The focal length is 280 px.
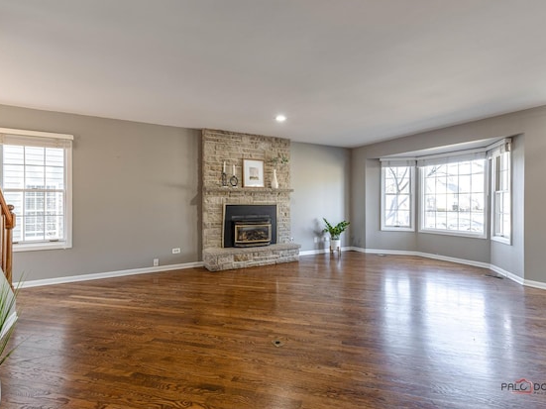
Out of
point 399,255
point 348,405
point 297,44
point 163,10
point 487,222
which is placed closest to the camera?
point 348,405

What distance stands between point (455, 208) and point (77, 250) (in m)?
6.91

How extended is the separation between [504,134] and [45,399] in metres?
6.04

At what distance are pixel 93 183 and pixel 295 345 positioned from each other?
4.04m

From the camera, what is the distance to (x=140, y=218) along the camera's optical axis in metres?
4.94

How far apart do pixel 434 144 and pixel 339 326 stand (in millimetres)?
4242

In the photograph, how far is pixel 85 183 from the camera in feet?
14.9

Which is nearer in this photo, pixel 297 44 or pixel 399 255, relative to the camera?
pixel 297 44

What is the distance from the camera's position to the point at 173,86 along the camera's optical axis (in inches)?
133

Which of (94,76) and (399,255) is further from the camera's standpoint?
(399,255)

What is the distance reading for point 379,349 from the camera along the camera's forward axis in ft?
7.73

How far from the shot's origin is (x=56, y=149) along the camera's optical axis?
4.37 metres

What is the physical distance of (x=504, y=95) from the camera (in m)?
3.52

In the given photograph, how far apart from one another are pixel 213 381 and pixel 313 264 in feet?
12.3

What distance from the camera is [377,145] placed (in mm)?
6551

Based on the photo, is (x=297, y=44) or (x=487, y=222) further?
(x=487, y=222)

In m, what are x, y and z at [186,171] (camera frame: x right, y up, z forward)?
(-1.59, 0.61, 5.31)

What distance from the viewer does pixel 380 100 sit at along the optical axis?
3.75m

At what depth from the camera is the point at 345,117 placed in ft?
14.9

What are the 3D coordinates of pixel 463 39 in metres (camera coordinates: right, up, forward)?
(1.57, 1.36, 2.30)

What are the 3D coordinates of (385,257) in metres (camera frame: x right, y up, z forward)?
(2.45, -1.15, 6.08)

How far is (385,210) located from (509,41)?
4728 mm

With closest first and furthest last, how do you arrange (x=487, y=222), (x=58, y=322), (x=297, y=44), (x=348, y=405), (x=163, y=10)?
(x=348, y=405)
(x=163, y=10)
(x=297, y=44)
(x=58, y=322)
(x=487, y=222)
